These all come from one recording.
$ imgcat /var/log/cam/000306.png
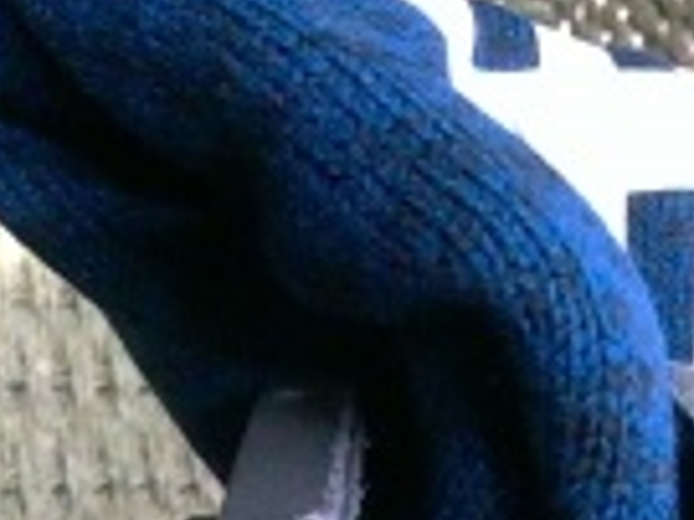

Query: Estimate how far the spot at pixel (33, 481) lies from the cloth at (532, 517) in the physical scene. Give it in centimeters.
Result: roughly 18.8 cm
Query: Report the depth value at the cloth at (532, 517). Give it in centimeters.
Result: roughly 8.7 cm
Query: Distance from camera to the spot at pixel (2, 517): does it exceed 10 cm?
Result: yes
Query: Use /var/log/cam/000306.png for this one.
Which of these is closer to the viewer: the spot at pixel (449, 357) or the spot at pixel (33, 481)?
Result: the spot at pixel (449, 357)
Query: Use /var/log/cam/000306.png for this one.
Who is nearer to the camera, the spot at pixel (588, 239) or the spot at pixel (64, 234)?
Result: the spot at pixel (588, 239)
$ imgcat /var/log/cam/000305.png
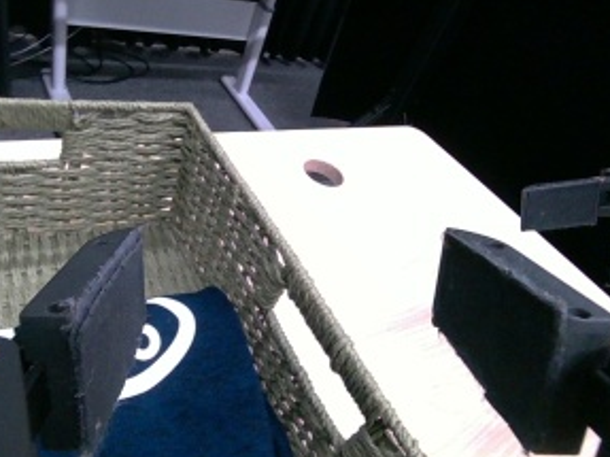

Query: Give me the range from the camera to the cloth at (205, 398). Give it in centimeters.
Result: roughly 24.3 cm
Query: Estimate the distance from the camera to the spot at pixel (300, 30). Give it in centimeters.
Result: roughly 250.1 cm
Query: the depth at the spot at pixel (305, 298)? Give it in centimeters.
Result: roughly 23.3 cm
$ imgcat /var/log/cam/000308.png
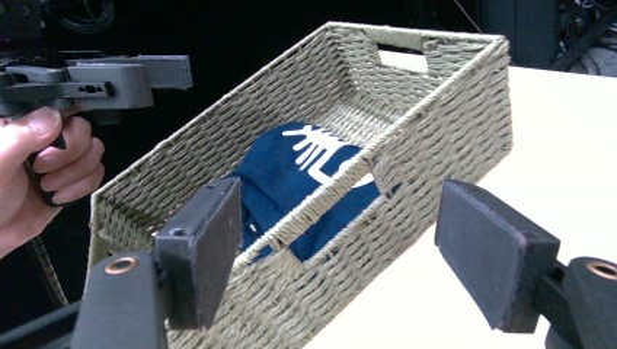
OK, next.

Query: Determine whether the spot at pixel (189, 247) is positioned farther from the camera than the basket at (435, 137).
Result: no
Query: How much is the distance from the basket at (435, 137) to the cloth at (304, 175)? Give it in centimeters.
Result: roughly 13.7 cm
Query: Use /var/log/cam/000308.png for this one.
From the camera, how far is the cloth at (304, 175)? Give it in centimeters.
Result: roughly 33.3 cm
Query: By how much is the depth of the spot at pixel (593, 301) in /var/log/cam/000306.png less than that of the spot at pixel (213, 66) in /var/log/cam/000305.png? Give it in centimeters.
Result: 211.8 cm
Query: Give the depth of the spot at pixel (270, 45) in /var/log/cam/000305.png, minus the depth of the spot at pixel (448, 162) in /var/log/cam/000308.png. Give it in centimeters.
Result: 220.9 cm
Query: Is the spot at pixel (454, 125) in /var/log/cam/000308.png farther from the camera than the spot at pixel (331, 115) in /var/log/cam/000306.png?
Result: yes
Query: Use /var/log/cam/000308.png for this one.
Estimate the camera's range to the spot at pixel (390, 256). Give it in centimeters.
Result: roughly 27.9 cm
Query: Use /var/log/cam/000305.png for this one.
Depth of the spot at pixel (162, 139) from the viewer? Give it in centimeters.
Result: roughly 32.4 cm
